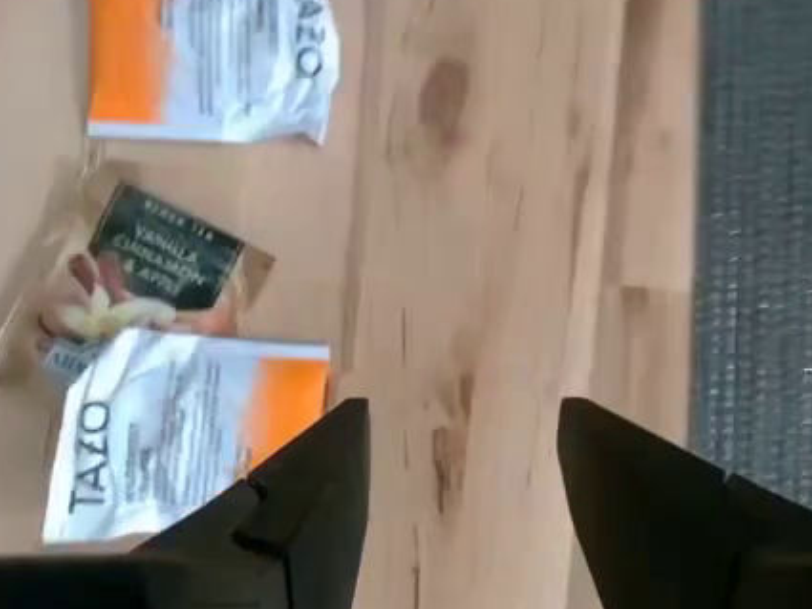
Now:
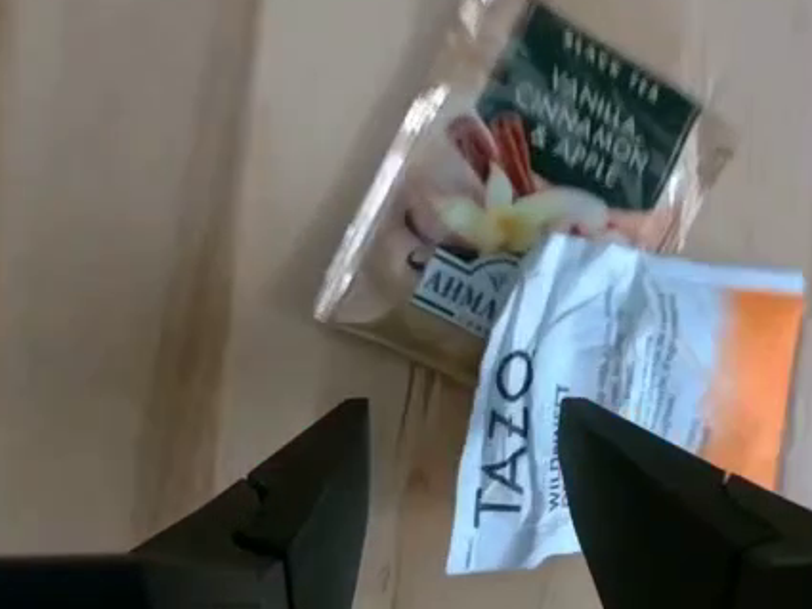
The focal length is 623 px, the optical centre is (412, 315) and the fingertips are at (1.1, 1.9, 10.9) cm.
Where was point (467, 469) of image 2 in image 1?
[59, 476]
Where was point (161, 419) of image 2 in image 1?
out of view
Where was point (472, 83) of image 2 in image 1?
[85, 233]
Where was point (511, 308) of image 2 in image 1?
[88, 375]
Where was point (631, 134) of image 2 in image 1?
[193, 262]
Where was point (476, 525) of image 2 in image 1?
[71, 512]
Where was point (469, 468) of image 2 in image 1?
[61, 475]
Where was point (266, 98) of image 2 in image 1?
out of view
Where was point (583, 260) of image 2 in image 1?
[150, 343]
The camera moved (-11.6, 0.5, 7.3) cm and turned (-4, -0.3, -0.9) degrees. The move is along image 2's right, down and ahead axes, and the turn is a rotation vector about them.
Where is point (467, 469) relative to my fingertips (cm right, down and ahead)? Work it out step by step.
Same point in image 1: (59, 476)
Lens distortion: small
Corrected for the turn = (59, 476) rotated by (4, 0.3, 0.9) degrees = (66, 425)
Shift in x = 66 - 467 = -401 px
Pixels from centre = 66 - 412 = -346 px
Depth = (focal length * move right - pixels from centre * move ahead) / shift = (623 * (-11.6) - (-346) * 7.3) / (-401) = (-7226.8 - (-2525.8)) / (-401) = -4701 / (-401) = 11.7 cm
Right of the camera = (x - centre x) * depth / focal length = (467 - 412) * 11.7 / 623 = 1.0 cm
Down from the camera = (y - centre y) * depth / focal length = (469 - 315) * 11.7 / 623 = 2.9 cm
Offset = (right, down, depth) - fingertips = (1.0, 2.9, 11.7) - (1.1, 1.9, 10.9) = (-0.1, 1.0, 0.8) cm
Between the fingers? maybe
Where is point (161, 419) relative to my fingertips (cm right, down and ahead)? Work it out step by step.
Same point in image 1: out of view, so can't triangulate
Depth by eye ~ 11.9 cm
Right of the camera = (x - centre x) * depth / focal length = (161 - 412) * 11.9 / 623 = -4.8 cm
Down from the camera = (y - centre y) * depth / focal length = (419 - 315) * 11.9 / 623 = 2.0 cm
Offset = (right, down, depth) - fingertips = (-4.8, 2.0, 11.9) - (1.1, 1.9, 10.9) = (-5.9, 0.1, 1.0) cm
Between the fingers? no
